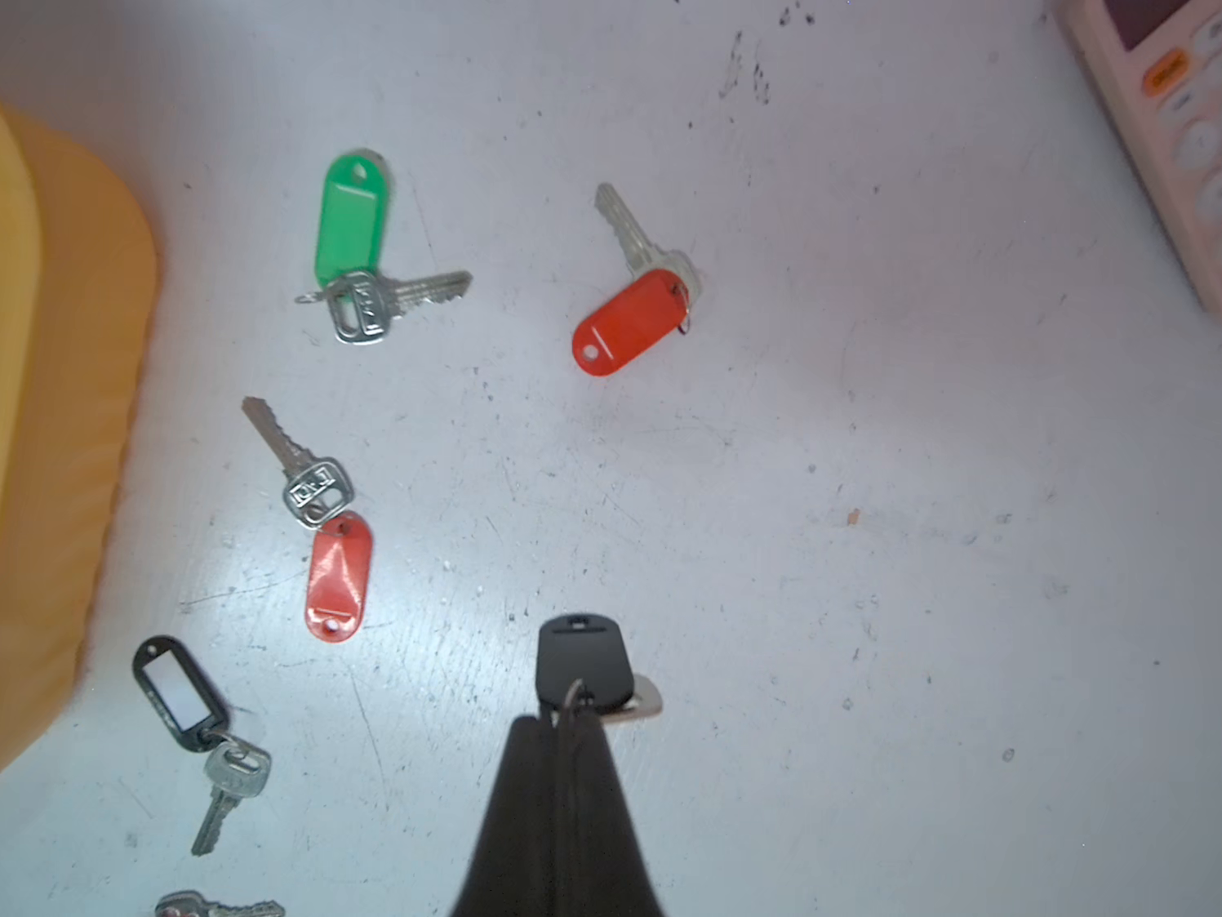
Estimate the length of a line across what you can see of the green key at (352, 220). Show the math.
Actual span ≈ 2.2 cm
Endpoints: (321, 216), (383, 224)
Span in the image = √((383 − 321)² + (224 − 216)²) = 63 px
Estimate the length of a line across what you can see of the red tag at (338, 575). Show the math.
Actual span ≈ 5.2 cm
Endpoints: (330, 642), (347, 512)
Span in the image = √((347 − 330)² + (642 − 512)²) = 131 px
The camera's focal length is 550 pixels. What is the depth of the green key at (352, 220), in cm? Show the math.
Distance = focal length × actual span ÷ span in the image = 550 × 2.2 ÷ 63 = 19.2 cm
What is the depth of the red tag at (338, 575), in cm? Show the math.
Distance = focal length × actual span ÷ span in the image = 550 × 5.2 ÷ 131 = 21.8 cm
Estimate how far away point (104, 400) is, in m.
0.183
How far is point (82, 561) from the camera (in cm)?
20.0
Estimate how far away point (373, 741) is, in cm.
23.1
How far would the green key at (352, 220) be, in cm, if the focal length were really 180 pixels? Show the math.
Distance = focal length × actual span ÷ span in the image = 180 × 2.2 ÷ 63 = 6.3 cm
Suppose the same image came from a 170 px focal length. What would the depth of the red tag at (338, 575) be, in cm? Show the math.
Distance = focal length × actual span ÷ span in the image = 170 × 5.2 ÷ 131 = 6.7 cm
